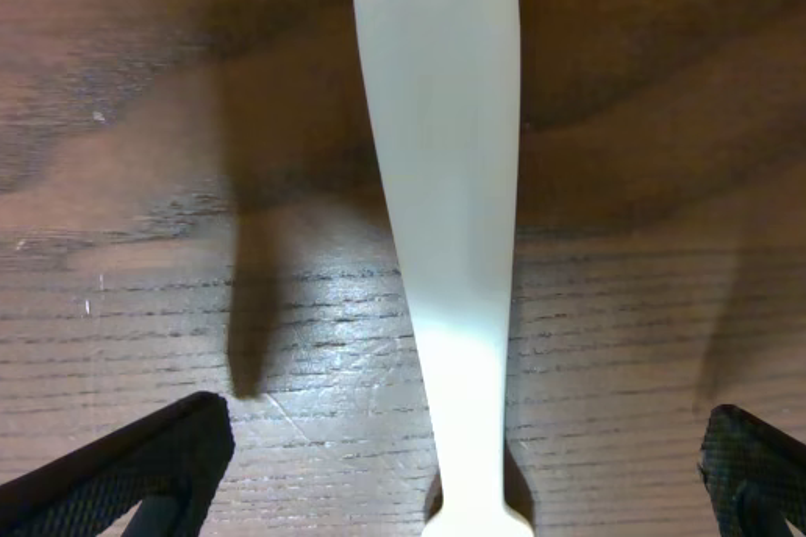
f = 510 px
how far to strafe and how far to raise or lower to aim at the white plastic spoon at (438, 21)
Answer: 0.1 in left; 2.8 in up.
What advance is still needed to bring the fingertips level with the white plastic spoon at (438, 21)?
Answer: 0.2 in.
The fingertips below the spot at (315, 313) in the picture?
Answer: Yes.
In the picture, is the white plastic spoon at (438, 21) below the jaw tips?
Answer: No.
